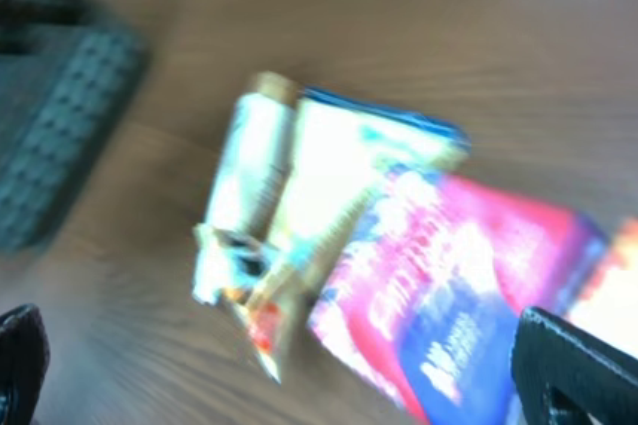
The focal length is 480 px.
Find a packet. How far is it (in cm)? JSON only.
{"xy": [464, 253], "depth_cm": 25.8}
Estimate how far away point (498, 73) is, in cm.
35.9
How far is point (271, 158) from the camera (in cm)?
43.6
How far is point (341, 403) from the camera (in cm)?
32.5
